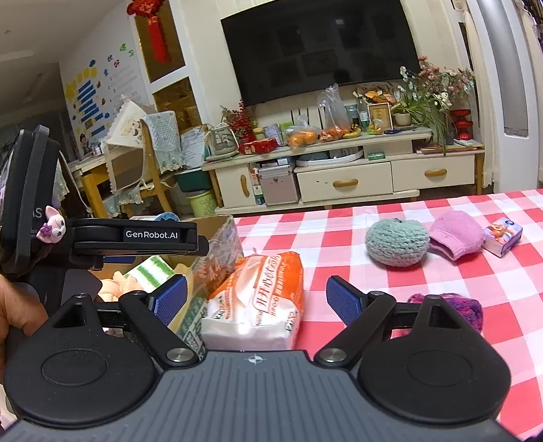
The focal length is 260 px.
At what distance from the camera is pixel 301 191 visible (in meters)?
1.45

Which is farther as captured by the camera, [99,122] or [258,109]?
[99,122]

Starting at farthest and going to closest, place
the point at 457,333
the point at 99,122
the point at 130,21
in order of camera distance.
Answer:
the point at 99,122 → the point at 130,21 → the point at 457,333

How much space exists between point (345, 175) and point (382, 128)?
33.7 cm

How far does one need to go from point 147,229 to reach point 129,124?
5.230 ft

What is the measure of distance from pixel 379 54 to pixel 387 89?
0.722 ft

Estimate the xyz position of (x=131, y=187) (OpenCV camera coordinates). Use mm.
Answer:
(-940, -227, 1575)

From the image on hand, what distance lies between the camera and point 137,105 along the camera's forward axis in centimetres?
143.6

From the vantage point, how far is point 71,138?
2.26m

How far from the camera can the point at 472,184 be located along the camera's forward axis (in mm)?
1151

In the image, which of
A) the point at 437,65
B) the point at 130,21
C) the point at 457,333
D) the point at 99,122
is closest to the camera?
the point at 457,333

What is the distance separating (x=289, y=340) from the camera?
22.3cm

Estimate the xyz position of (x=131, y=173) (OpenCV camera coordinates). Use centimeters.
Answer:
(-92.6, -31.5, 154.2)

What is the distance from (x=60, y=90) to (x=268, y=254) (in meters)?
3.46

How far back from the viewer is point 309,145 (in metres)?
1.35

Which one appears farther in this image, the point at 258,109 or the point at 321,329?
the point at 258,109

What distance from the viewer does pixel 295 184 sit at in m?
1.46

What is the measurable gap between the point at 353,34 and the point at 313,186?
95.7cm

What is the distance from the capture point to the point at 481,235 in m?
0.28

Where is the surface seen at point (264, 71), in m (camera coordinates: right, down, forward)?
(-0.036, -0.926, 1.437)

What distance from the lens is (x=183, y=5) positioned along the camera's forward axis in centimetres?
135.7

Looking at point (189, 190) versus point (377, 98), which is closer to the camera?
point (377, 98)

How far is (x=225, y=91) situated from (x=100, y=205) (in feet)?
3.70
